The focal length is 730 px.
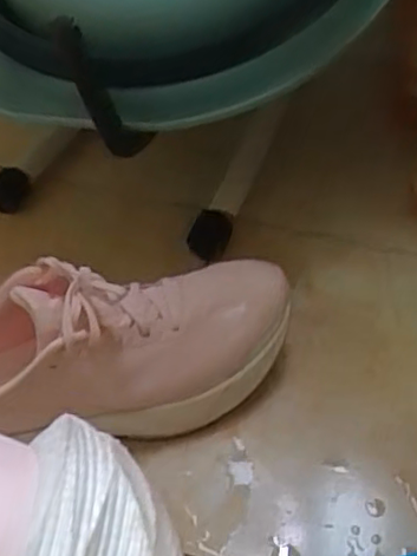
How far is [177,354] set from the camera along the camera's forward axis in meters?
0.484

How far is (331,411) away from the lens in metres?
0.505

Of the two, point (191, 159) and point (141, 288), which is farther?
point (191, 159)

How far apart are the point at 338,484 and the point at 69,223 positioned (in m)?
0.348

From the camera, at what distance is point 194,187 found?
0.714m

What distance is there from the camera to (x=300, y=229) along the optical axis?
635 mm

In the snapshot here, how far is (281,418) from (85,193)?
31.0 centimetres

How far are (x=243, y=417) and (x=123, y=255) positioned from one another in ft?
0.728

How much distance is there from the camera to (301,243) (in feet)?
2.026

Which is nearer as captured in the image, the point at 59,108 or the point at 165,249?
the point at 59,108

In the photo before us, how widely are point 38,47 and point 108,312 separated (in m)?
0.193

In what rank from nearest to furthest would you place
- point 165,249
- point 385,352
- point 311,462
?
point 311,462, point 385,352, point 165,249

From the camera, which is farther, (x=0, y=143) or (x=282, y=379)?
(x=0, y=143)

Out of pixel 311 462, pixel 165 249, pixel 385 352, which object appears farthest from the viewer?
pixel 165 249

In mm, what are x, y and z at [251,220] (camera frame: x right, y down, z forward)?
(37, -50, 636)

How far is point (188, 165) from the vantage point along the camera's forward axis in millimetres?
724

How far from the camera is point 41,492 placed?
17.3cm

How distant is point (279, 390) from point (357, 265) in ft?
0.468

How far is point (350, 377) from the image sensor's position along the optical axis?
522 mm

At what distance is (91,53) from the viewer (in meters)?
0.500

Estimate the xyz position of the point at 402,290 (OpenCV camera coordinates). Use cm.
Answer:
(15.4, 1.0, 57.8)

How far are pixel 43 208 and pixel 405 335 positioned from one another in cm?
34.5

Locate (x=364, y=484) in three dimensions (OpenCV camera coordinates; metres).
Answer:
(0.102, 0.136, 0.469)
